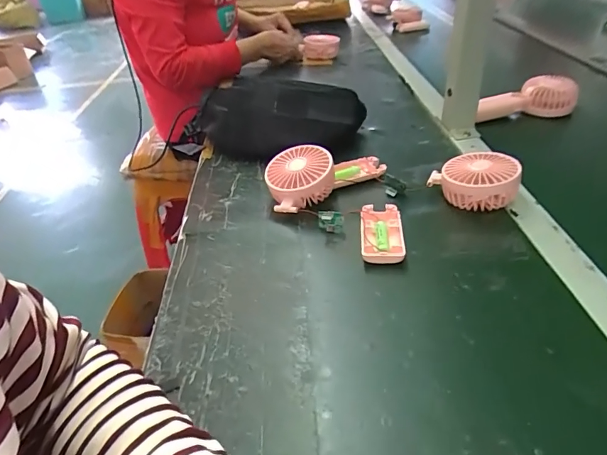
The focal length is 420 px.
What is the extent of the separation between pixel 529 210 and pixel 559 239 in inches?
2.24

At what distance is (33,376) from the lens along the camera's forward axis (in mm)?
236

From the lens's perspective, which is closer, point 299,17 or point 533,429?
point 533,429

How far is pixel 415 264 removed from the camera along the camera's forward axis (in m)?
0.45

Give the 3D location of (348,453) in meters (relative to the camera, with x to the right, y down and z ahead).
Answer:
(0.032, 0.161, 0.301)

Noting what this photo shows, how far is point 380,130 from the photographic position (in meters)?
0.72

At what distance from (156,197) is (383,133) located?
662mm

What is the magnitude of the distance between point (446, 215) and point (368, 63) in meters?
0.60

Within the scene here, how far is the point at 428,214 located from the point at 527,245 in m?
0.12

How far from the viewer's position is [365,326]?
1.262 feet

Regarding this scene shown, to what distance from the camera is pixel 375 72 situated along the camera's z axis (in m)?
0.94

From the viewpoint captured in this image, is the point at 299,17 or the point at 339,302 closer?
the point at 339,302

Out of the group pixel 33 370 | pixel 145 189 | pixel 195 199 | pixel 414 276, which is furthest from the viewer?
pixel 145 189

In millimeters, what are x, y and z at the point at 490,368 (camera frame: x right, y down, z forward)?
(151, 114, 341)

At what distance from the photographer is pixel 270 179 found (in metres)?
0.53

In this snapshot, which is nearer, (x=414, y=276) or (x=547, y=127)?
(x=414, y=276)

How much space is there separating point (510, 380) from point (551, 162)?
1.689ft

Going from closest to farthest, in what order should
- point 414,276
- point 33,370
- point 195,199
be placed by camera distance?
point 33,370, point 414,276, point 195,199

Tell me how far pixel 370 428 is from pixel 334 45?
89.9 centimetres

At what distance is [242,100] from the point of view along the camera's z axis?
66.2cm

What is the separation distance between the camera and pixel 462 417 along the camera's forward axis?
31.4cm

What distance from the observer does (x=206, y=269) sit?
468mm

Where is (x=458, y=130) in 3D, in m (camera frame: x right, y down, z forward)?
(0.244, -0.153, 0.664)
